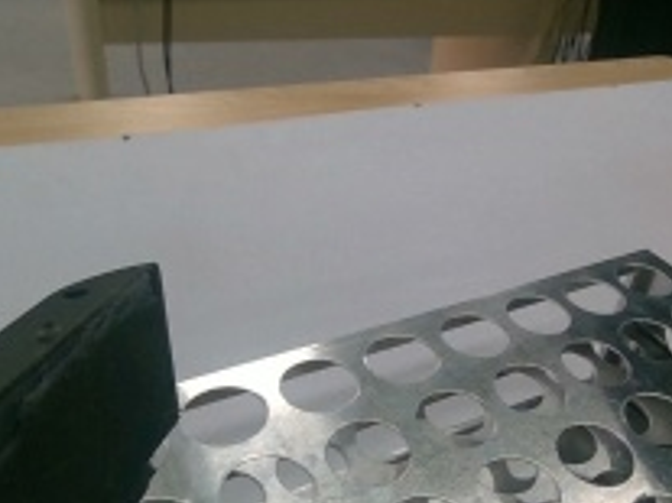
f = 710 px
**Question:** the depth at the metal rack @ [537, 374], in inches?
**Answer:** It's about 7.0 in away.

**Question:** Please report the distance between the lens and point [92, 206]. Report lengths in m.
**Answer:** Around 0.373 m.

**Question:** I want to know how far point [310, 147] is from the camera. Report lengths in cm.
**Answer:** Maybe 44.5 cm.

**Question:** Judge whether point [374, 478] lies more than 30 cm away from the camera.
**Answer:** no

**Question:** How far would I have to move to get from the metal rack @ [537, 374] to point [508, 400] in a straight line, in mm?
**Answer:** I get 14 mm.

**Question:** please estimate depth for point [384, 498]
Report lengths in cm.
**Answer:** Around 14.5 cm.

